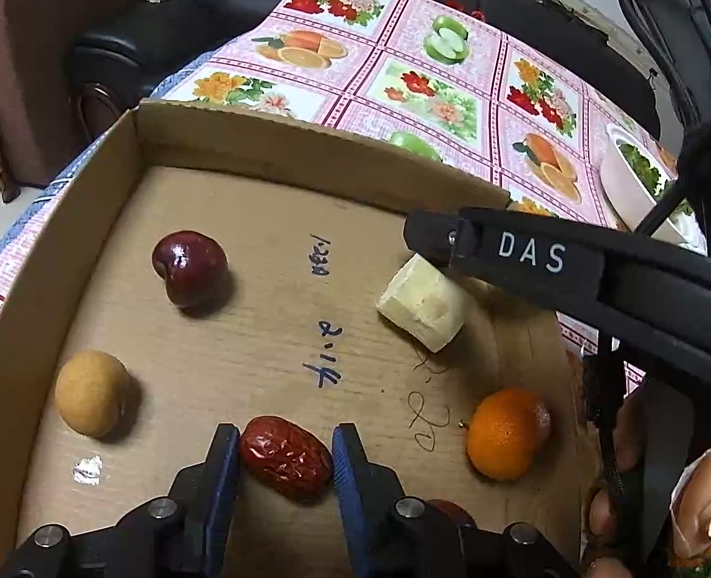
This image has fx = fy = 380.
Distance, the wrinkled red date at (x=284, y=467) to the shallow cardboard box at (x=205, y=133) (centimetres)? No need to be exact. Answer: 15
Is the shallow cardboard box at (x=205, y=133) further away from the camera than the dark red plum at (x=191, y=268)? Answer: yes
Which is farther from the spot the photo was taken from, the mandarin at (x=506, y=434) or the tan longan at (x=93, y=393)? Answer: mandarin
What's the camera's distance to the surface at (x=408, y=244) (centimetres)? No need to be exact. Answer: 17
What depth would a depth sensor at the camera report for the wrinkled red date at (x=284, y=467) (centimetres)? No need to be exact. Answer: 11
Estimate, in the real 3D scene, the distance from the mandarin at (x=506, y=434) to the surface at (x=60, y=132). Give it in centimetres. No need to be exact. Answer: 141
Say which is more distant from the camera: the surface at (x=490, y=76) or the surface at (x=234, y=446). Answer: surface at (x=490, y=76)
